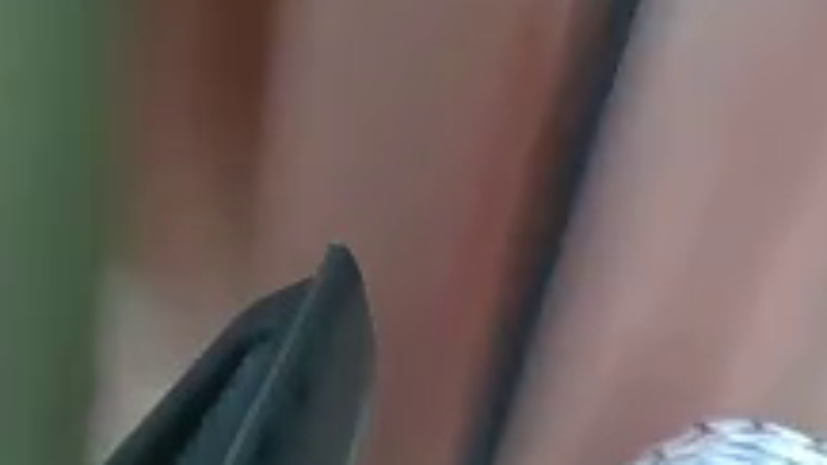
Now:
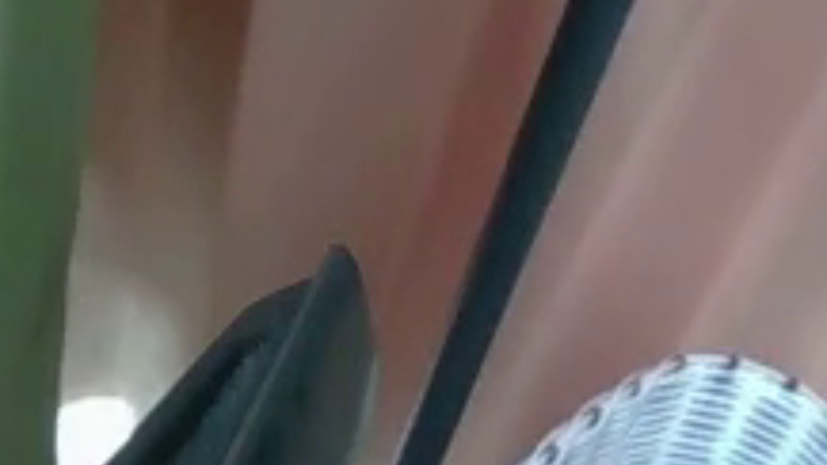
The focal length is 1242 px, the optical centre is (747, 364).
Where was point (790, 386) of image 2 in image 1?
[815, 448]
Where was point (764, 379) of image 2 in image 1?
[787, 441]
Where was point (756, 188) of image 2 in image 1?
[772, 255]
